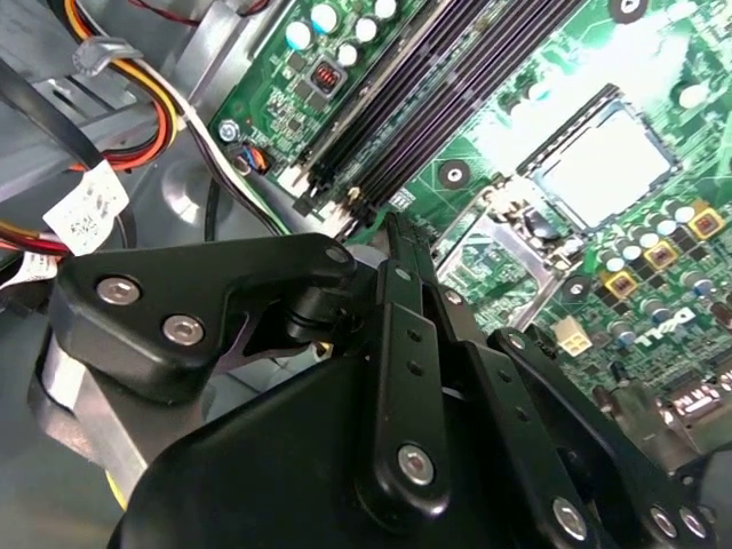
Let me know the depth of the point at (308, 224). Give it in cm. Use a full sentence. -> From where the picture was taken, the point at (308, 224) is about 19.4 centimeters away.
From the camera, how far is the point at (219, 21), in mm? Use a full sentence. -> Relative to the camera, the point at (219, 21) sits at a depth of 154 millimeters.
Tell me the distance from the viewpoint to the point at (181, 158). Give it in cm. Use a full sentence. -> The z-distance from the camera to the point at (181, 158) is 18.5 centimeters.
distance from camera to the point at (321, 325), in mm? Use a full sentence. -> The point at (321, 325) lies at roughly 112 millimeters from the camera.
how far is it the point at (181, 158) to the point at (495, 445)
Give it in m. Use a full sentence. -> Measured point to point, the point at (181, 158) and the point at (495, 445) are 0.165 meters apart.
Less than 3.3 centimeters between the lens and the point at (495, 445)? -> No
